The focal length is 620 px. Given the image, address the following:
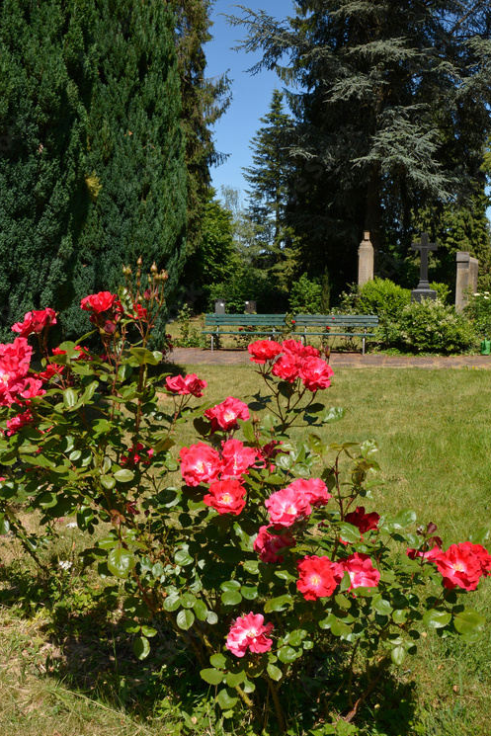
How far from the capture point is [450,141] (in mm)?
18259

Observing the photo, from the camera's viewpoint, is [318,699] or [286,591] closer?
[286,591]

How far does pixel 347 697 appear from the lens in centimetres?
215

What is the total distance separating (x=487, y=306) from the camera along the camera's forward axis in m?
11.4

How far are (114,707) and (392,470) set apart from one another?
2.96 m

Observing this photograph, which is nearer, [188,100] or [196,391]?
[196,391]

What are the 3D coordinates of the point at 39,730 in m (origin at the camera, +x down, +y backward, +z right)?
(1.18, -2.05, -0.67)

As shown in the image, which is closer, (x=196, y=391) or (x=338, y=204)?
(x=196, y=391)

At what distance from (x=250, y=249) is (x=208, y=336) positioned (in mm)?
16388

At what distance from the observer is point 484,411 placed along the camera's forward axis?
6222mm

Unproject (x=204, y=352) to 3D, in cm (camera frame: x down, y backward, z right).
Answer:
(-30, -1137, -77)

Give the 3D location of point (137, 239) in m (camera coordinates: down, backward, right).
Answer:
(-1.46, -6.91, -1.22)

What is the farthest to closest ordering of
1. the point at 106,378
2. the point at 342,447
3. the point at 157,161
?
the point at 157,161, the point at 106,378, the point at 342,447

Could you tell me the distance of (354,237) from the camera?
18.1 meters

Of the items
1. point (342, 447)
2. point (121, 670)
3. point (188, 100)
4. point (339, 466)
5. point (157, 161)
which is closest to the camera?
point (342, 447)

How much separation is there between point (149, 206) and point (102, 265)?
871 millimetres

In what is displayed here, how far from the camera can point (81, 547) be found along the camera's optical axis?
10.8ft

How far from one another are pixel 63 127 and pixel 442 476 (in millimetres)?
3681

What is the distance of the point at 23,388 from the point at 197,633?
0.96 m

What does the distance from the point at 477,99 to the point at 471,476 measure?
15.3m

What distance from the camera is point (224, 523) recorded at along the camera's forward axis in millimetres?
1673

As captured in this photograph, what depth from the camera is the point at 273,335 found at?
1143 cm

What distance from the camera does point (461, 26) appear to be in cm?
1748
